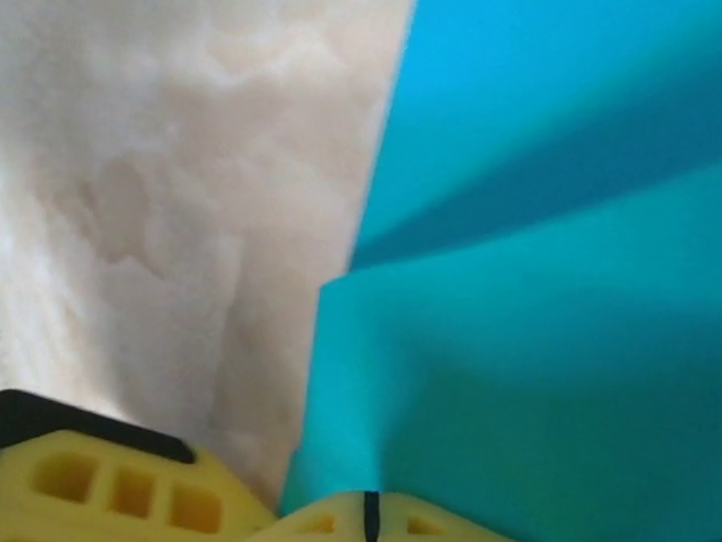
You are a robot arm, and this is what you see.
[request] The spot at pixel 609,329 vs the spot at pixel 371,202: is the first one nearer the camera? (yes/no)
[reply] yes
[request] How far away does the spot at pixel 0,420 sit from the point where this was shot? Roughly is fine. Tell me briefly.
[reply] 11 cm from the camera.
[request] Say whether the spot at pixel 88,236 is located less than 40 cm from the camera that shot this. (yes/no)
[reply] yes
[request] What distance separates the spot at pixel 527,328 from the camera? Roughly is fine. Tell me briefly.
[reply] Approximately 7 cm.
